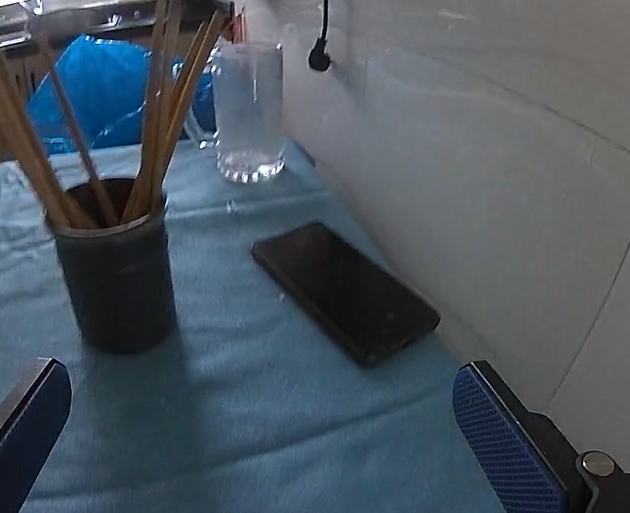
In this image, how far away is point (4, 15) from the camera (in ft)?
4.981

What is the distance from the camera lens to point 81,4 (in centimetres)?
162.7

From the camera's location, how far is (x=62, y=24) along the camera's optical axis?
1.287 meters

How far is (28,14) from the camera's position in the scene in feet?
4.389

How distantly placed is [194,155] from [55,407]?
52.0 centimetres

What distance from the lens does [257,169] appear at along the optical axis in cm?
52.7

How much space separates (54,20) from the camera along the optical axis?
4.194 ft

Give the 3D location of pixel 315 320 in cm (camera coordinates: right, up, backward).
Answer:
(0.1, -4.7, -33.8)

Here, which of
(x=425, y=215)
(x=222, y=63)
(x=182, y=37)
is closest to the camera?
(x=222, y=63)

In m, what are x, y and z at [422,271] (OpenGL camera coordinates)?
(0.136, -0.020, -0.578)

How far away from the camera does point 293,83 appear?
36.17 inches

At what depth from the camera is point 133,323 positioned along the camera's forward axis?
0.286 meters

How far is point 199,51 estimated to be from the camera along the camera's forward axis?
0.885 feet

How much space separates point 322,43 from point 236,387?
583mm

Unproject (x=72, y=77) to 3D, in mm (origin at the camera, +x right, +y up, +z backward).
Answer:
(-440, 327, -719)

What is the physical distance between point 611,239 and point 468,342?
0.236 meters

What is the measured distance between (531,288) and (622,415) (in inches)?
5.79

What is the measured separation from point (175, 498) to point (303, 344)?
0.140 metres

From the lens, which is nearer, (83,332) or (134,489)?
(134,489)

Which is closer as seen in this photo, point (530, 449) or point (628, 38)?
point (530, 449)

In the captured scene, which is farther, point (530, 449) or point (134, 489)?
point (134, 489)

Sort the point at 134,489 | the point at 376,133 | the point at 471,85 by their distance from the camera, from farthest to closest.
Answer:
the point at 376,133, the point at 471,85, the point at 134,489

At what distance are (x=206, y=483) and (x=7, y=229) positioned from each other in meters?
0.352
